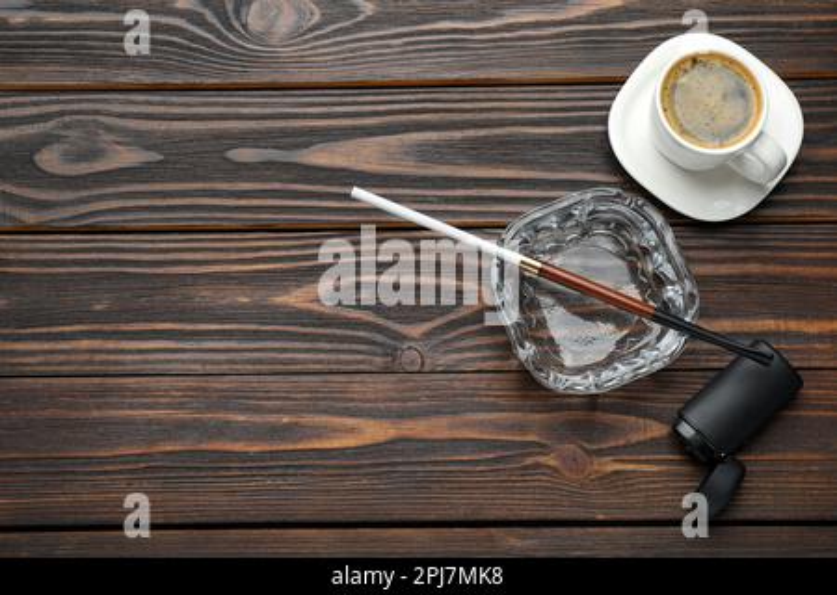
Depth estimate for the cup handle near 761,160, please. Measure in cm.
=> Around 72.4cm.
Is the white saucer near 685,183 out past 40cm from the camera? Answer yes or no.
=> Yes.
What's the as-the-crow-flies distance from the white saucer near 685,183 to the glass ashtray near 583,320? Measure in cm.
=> Around 9.6cm.
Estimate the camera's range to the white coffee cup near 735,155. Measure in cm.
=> Around 72.4cm.
